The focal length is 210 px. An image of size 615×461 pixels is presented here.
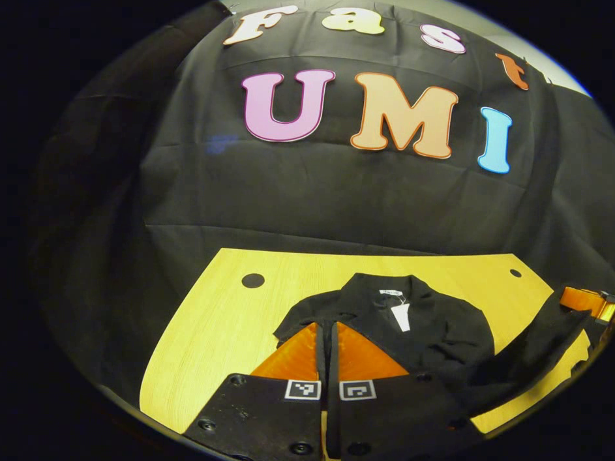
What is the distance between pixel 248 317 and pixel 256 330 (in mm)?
35

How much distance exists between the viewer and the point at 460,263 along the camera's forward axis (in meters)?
0.486

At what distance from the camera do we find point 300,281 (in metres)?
0.442

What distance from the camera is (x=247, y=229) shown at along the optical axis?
0.694 metres

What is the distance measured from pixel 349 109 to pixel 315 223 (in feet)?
1.376

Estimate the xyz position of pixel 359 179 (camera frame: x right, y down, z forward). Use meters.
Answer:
(0.152, -0.174, 0.588)

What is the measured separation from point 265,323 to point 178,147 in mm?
681

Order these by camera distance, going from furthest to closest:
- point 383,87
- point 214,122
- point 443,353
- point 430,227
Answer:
point 430,227
point 214,122
point 383,87
point 443,353

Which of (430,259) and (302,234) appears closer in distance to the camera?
(430,259)

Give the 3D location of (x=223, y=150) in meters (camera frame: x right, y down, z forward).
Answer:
(-0.275, -0.289, 0.578)

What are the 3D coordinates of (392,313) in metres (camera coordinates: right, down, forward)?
(0.156, 0.179, 0.337)

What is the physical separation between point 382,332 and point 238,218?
580 millimetres

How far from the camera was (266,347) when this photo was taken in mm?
274

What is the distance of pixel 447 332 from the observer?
258 millimetres

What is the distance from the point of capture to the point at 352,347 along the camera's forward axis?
10.0 centimetres

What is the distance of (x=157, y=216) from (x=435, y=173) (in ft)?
3.268

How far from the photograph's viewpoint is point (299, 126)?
53.2cm

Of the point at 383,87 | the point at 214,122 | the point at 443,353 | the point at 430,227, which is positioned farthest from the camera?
the point at 430,227

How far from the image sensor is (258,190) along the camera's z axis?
631 millimetres

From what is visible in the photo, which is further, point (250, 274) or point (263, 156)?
point (263, 156)

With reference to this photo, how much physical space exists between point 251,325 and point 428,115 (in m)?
0.761

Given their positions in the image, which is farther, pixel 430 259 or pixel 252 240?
pixel 252 240

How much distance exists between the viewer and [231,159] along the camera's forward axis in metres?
0.589
